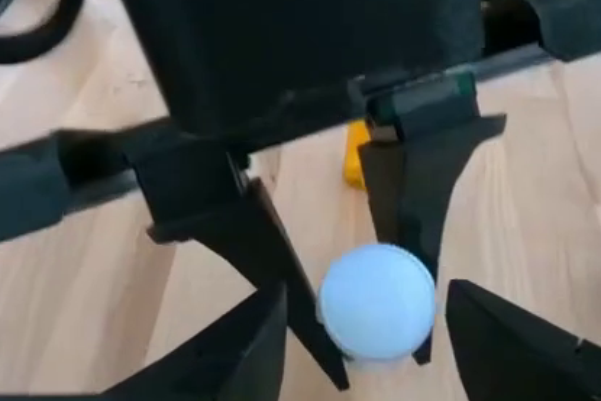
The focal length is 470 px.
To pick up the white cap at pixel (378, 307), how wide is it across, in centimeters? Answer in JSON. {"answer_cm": 2.5}
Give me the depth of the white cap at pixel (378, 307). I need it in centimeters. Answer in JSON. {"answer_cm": 10.2}
